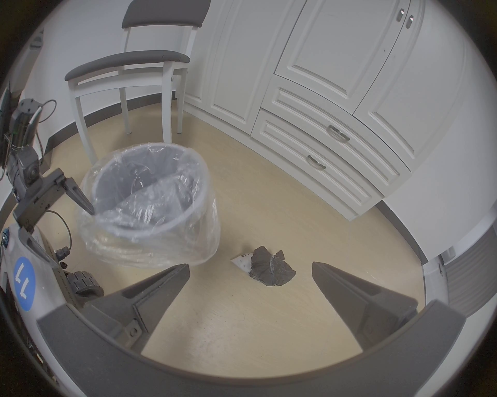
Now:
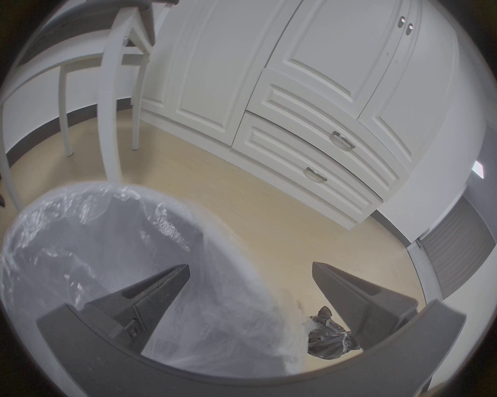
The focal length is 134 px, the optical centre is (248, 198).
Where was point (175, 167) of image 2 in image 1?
[206, 147]
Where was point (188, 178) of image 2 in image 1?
[214, 156]
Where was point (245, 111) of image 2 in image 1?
[260, 108]
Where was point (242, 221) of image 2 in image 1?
[245, 187]
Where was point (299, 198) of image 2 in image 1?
[303, 183]
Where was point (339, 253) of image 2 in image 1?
[327, 234]
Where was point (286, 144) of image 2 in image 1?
[291, 135]
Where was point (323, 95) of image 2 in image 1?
[320, 94]
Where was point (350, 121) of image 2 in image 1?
[345, 116]
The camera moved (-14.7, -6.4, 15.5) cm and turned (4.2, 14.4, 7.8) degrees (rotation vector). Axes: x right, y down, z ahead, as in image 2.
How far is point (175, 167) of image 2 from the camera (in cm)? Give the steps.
Match in image 1: (206, 147)
Lens distortion: too large to triangulate
Depth by eye ≈ 48.3 cm
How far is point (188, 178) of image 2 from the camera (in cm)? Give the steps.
Match in image 1: (214, 156)
Lens distortion: small
With the camera's turn undone = (214, 156) rotated by (-4.2, -14.4, -7.8) degrees = (171, 170)
Shift in x = 171 − 188 = -17 px
Pixels from centre = 171 − 248 = -77 px
Depth = (focal length × move right − pixels from centre × move ahead) / shift = (134 × (-14.7) − (-77) × 15.5) / (-17) = (-1969.8 − (-1193.5)) / (-17) = -776.3 / (-17) = 45.7 cm
